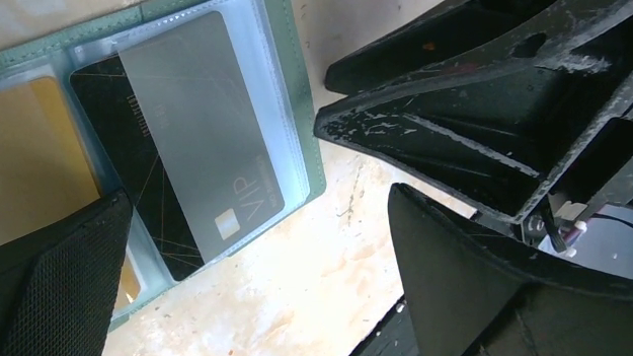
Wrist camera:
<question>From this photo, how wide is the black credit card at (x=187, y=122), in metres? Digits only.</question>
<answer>0.057</answer>
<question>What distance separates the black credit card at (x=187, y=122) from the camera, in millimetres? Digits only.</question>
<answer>157</answer>
